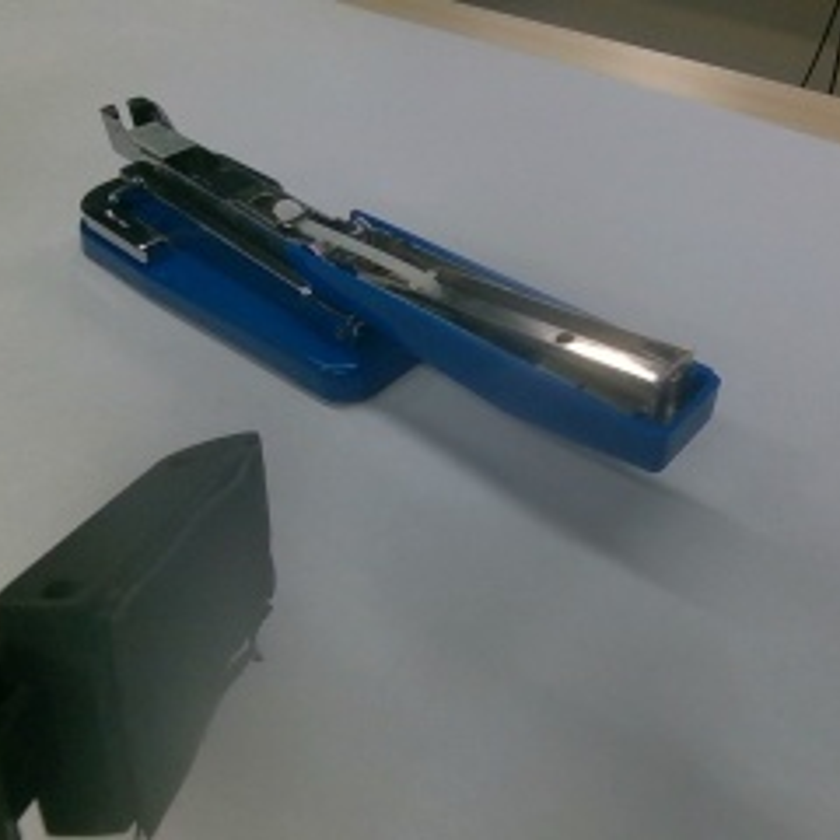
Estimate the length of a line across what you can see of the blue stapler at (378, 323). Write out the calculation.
Real span ≈ 4.6 cm
Opposite edges: (342, 400), (418, 238)
Span in pixels = √((418 - 342)² + (400 - 238)²) = 179 px
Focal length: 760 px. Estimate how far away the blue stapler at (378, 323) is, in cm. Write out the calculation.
Depth = focal length · real span / span in pixels = 760 · 4.6 / 179 = 19.5 cm
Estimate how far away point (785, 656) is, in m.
0.150
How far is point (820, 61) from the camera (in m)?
1.272
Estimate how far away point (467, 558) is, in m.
0.167
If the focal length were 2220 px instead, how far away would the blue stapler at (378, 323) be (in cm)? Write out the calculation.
Depth = focal length · real span / span in pixels = 2220 · 4.6 / 179 = 57.1 cm
